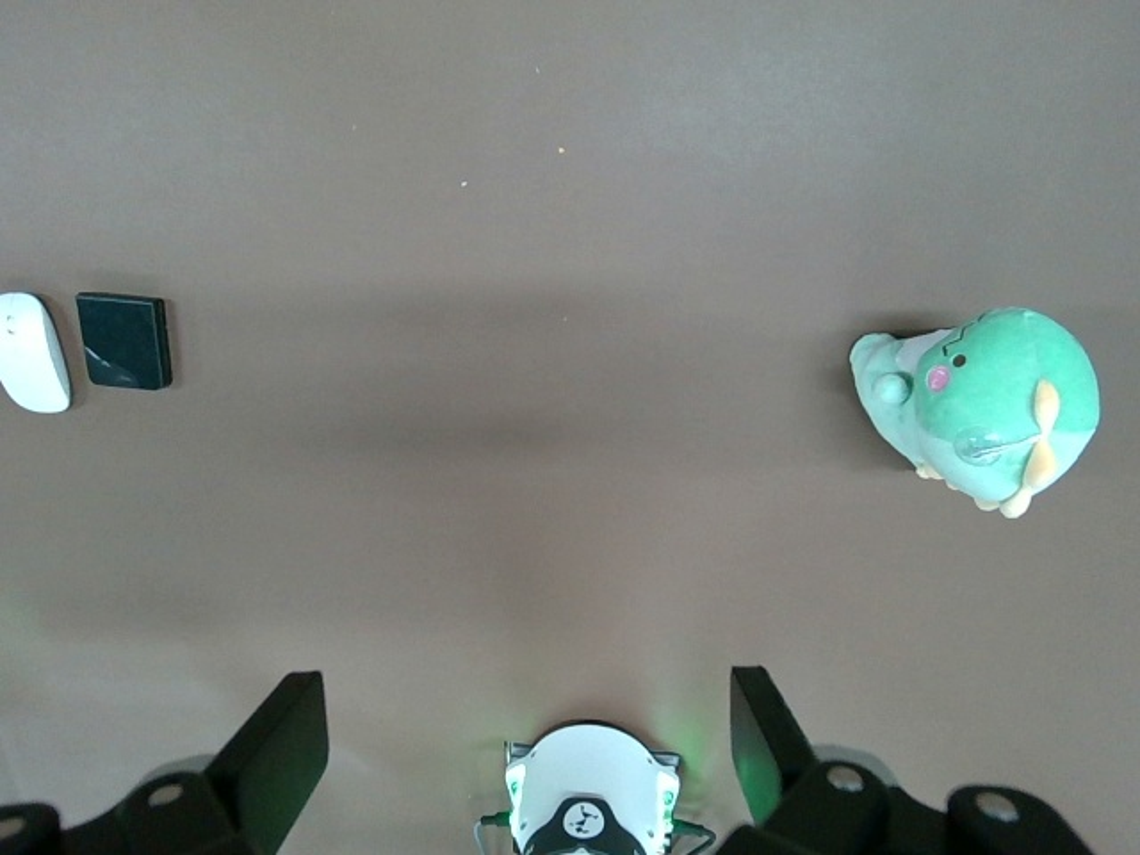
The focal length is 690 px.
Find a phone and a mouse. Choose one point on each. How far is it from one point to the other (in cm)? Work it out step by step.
Phone: at (125, 341), depth ≈ 61.4 cm
Mouse: at (32, 350), depth ≈ 62.4 cm
Difference across the image ≈ 9.2 cm
Depth difference = 62.4 − 61.4 = 1.0 cm
Straight-line distance = √(difference across the image² + depth difference²) = √(9.2² + 1.0²) = 9.3 cm
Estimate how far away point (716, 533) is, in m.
0.64
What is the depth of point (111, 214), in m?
0.59
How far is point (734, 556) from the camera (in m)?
0.65
